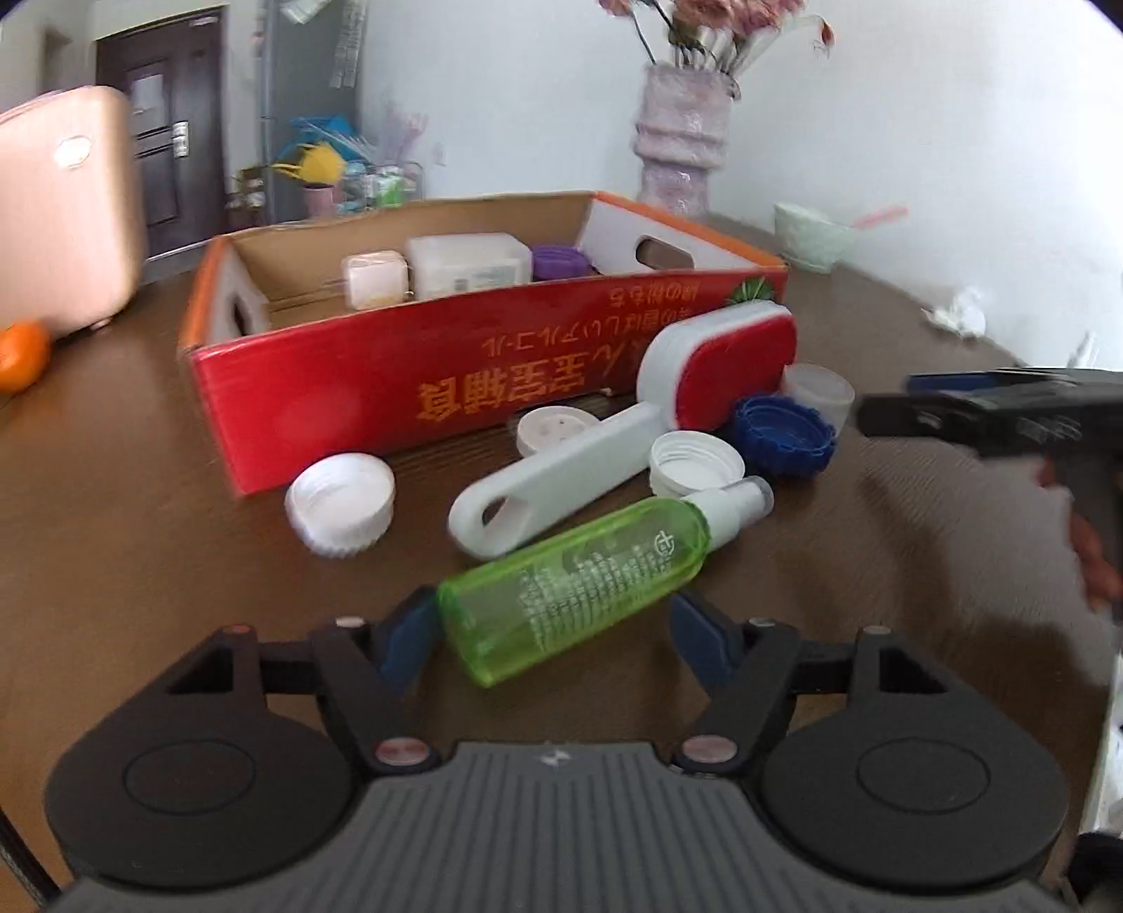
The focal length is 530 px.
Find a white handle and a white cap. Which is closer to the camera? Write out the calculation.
White handle: at (540, 489), depth ≈ 18.7 cm
White cap: at (547, 426), depth ≈ 23.4 cm
Compare the depths: 18.7 < 23.4
Answer: white handle
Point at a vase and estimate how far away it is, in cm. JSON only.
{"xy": [684, 112], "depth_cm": 55.9}
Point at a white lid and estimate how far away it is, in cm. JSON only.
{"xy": [341, 502], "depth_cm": 17.8}
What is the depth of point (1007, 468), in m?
0.268
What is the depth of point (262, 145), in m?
2.092
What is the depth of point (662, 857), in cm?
4.1
